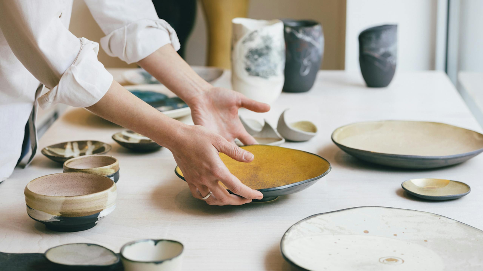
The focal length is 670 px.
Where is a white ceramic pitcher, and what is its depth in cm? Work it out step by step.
Location: (258, 58)
Opposite edges: (255, 20), (260, 101)
Size in the image = √((260 − 255)² + (101 − 20)²) = 81 px
Actual size ≈ 18.4 cm
Depth = focal length × actual size ÷ size in the image = 670 × 18.4 ÷ 81 = 152.2 cm
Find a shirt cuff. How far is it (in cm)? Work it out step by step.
Location: (139, 40)
Opposite edges: (102, 47), (175, 31)
Size in the image = √((175 − 102)² + (47 − 31)²) = 75 px
Actual size ≈ 13.7 cm
Depth = focal length × actual size ÷ size in the image = 670 × 13.7 ÷ 75 = 122.4 cm
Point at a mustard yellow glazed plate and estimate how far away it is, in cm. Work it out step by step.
Location: (276, 170)
Opposite edges: (174, 170), (329, 170)
Size in the image = 329 − 174 = 155 px
Actual size ≈ 25.1 cm
Depth = focal length × actual size ÷ size in the image = 670 × 25.1 ÷ 155 = 108.5 cm
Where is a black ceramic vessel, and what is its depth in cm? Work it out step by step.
Location: (302, 53)
Opposite edges: (298, 91), (305, 20)
Size in the image = √((305 − 298)² + (91 − 20)²) = 71 px
Actual size ≈ 17.7 cm
Depth = focal length × actual size ÷ size in the image = 670 × 17.7 ÷ 71 = 167.0 cm
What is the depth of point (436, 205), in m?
0.99
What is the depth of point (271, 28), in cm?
148.7
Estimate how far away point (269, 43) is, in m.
1.49
